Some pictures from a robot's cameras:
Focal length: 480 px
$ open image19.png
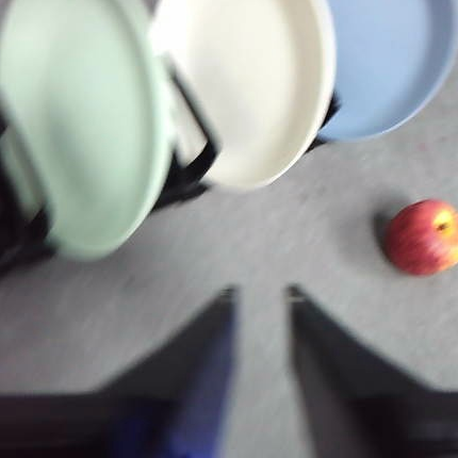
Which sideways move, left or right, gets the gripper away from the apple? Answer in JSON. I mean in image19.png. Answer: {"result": "left"}
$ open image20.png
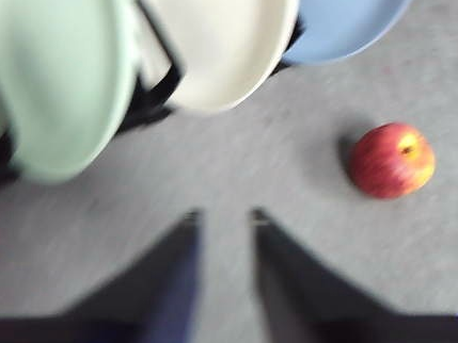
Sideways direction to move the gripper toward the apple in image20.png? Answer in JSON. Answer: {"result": "right"}
